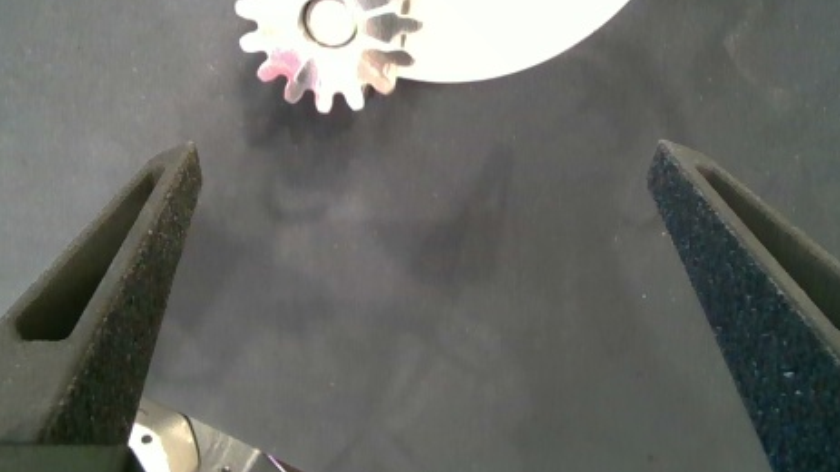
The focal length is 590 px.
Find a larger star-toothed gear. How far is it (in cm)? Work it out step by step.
Position in the image: (329, 2)
Opposite edges: (255, 52), (411, 0)
Size in pixels = sqrt((411 - 255)^2 + (52 - 0)^2) = 164 px
Real size: about 4.4 cm
Distance = focal length * real size / size in pixels = 590 * 4.4 / 164 = 15.8 cm
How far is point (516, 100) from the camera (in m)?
0.20
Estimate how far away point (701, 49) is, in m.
0.19
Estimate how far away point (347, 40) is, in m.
0.16
